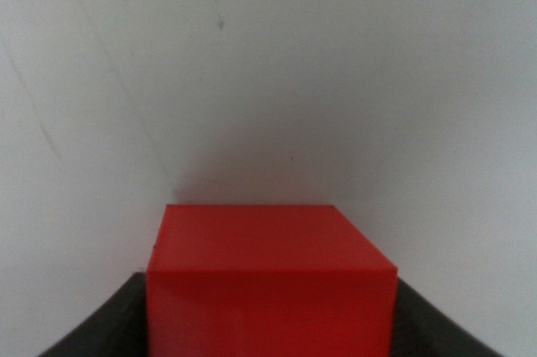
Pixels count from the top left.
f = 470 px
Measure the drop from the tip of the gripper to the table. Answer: 30 mm.
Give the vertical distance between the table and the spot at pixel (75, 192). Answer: 0 mm.
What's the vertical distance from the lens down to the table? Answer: 137 mm.
